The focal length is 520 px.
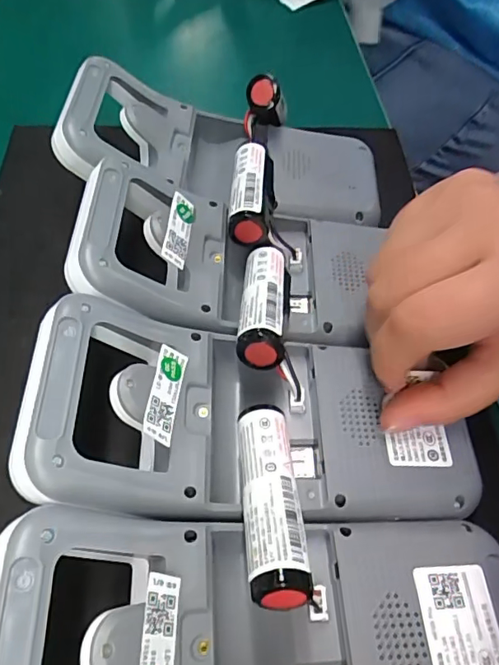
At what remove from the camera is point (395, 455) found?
0.199 m

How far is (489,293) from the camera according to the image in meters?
0.166

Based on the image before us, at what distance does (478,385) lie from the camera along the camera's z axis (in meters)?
0.193

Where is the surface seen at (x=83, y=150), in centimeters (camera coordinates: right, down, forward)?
(-7.7, -8.5, 24.3)

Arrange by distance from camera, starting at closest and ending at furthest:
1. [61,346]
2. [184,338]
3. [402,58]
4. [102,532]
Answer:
1. [102,532]
2. [61,346]
3. [184,338]
4. [402,58]

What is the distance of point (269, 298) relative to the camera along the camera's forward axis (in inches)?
8.27

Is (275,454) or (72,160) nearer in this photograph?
(275,454)

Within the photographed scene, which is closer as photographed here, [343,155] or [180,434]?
[180,434]

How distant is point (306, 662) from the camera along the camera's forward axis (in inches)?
6.72

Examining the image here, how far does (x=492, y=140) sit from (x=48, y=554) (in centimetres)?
62.7

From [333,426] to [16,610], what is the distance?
121 millimetres

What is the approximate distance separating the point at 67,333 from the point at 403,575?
0.141 m

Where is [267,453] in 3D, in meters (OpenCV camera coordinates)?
(0.006, 0.041, 0.177)

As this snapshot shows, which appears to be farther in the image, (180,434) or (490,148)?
(490,148)

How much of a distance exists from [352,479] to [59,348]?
0.114 meters

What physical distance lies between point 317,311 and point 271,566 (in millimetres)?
117

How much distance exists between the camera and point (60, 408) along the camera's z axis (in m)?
0.166

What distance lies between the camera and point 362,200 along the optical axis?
0.281m

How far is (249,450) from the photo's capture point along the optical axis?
0.180m

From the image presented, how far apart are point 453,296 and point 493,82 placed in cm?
49.3

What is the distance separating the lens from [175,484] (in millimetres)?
178

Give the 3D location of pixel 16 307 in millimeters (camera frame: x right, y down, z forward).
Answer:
(-116, -12, 259)

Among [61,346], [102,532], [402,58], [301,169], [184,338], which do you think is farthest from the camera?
[402,58]
